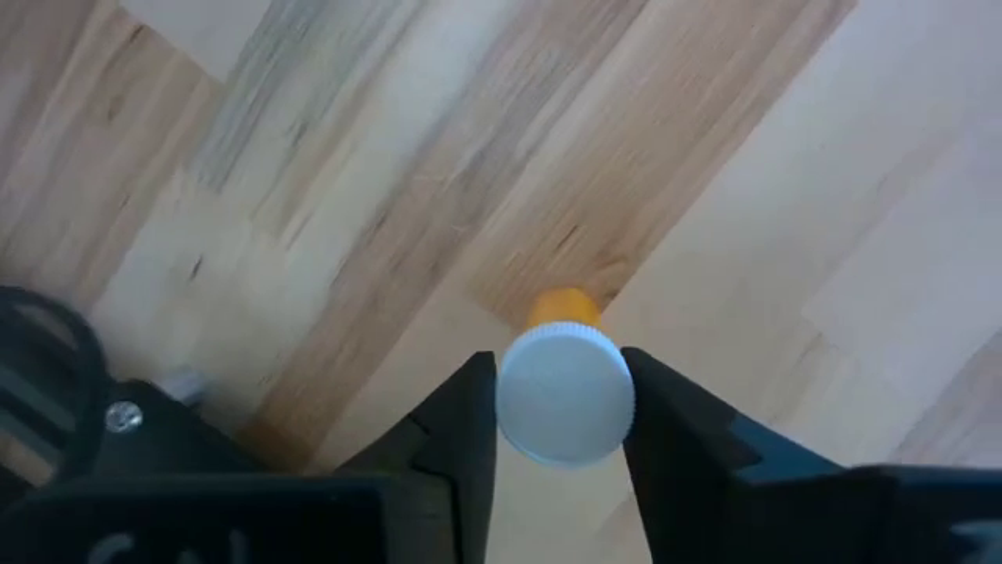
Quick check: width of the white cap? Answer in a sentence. It measures about 2.4 centimeters.
